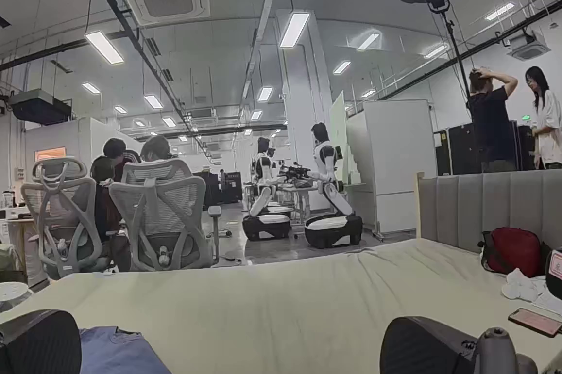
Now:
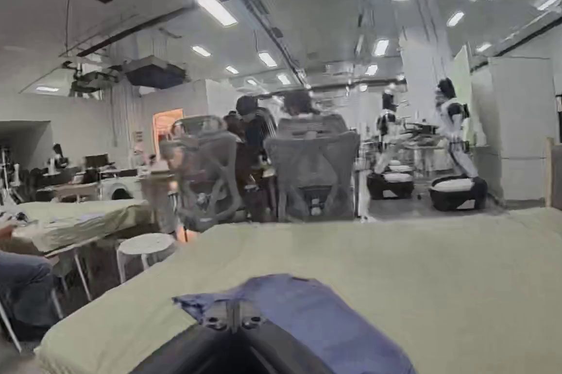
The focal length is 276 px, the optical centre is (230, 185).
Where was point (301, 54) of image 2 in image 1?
[188, 97]
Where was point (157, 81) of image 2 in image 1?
[42, 116]
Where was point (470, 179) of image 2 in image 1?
[344, 217]
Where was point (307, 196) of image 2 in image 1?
[155, 244]
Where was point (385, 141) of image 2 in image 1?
[261, 184]
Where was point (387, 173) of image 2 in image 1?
[263, 215]
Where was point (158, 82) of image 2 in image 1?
[42, 118]
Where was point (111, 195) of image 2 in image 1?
out of view
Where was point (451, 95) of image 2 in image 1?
[324, 138]
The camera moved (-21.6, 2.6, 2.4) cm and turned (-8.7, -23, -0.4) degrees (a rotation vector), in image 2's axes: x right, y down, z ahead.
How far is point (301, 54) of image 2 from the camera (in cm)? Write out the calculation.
In image 1: (188, 97)
Lens distortion: too large to triangulate
Estimated depth ≈ 789.0 cm
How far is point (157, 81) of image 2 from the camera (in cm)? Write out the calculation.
In image 1: (42, 116)
Lens distortion: too large to triangulate
Estimated depth ≈ 704.5 cm
